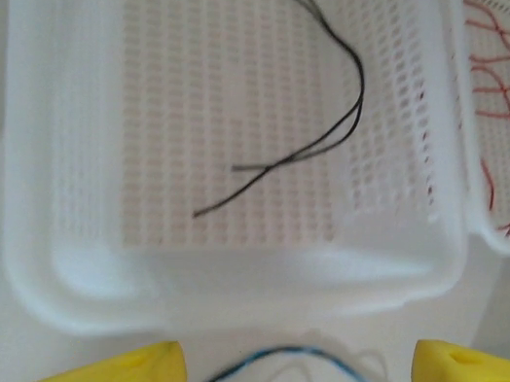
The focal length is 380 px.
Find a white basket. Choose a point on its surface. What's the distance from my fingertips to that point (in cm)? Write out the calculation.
Where the fingertips would meet: pixel (298, 360), depth ≈ 9.4 cm
White basket: pixel (146, 87), depth ≈ 28.5 cm
Forward = object depth − fingertip depth = 28.5 − 9.4 = 19.1 cm
Right of the fingertips ≈ -11.1 cm
Down from the fingertips ≈ -13.3 cm
Distance = √(forward² + right² + down²) = √(19.1² + (-11.1)² + (-13.3)²) = 25.8 cm
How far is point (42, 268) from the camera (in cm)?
15.8
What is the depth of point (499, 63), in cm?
47.4
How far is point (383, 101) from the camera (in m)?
0.32
